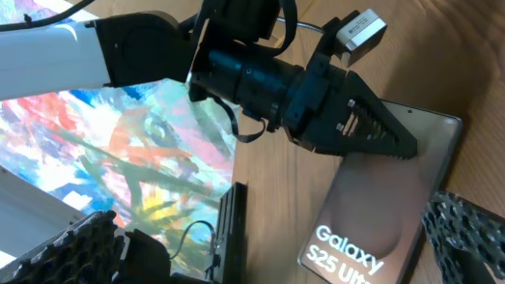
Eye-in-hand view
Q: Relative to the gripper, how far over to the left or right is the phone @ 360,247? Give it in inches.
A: right: 3.2 inches
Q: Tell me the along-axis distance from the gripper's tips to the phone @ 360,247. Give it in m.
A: 0.116 metres
